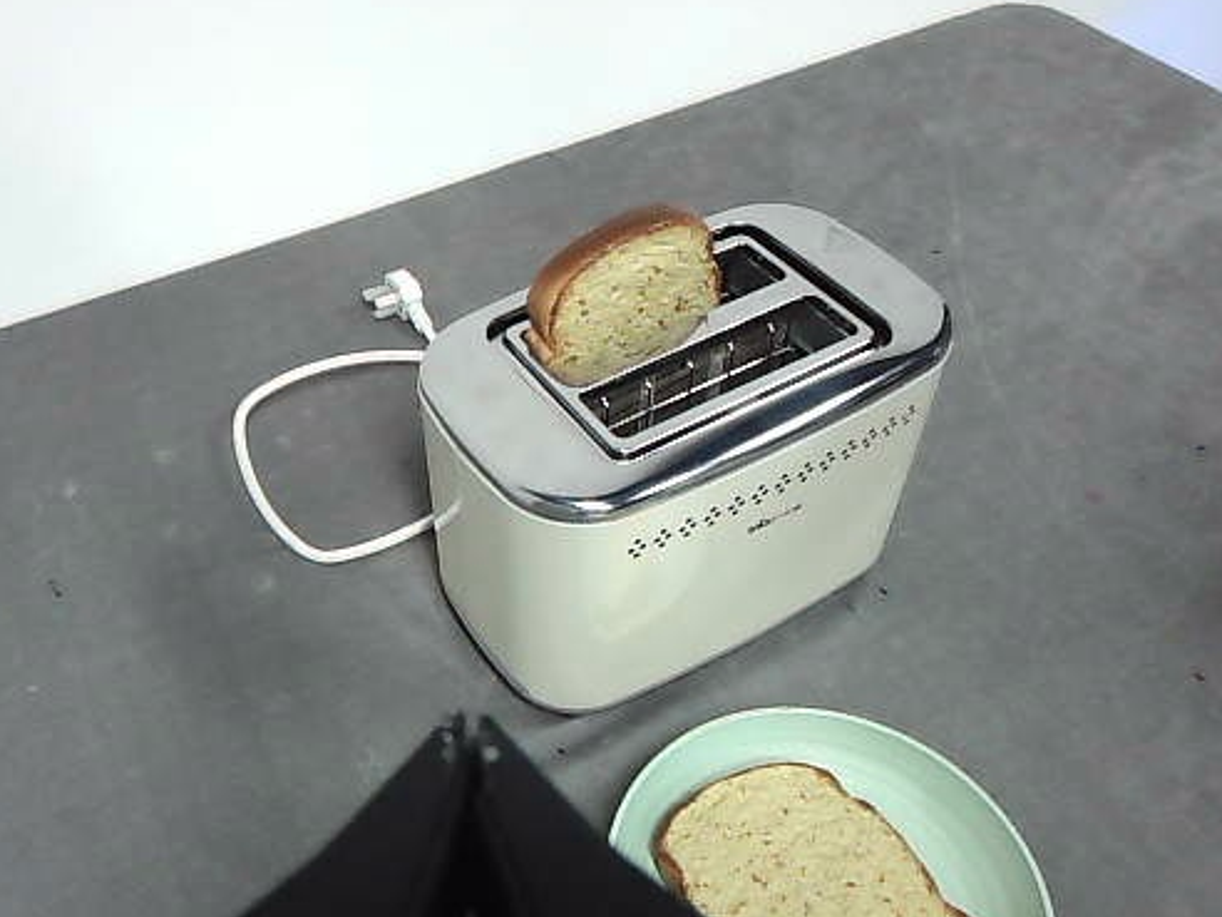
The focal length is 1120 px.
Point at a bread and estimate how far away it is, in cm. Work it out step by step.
Position in the image: (634, 287)
Edges: (526, 341), (710, 249)
Span in the image = sqrt((710 - 526)^2 + (341 - 249)^2) = 206 px
Real span: about 10.0 cm
Distance from the camera = focal length * real span / span in the image = 1120 * 10.0 / 206 = 54.4 cm
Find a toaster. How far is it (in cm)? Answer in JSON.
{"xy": [634, 523], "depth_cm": 48.5}
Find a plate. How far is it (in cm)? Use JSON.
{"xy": [982, 866], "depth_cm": 52.8}
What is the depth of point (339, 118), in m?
0.879
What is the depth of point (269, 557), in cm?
70.1
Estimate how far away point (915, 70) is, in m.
1.024
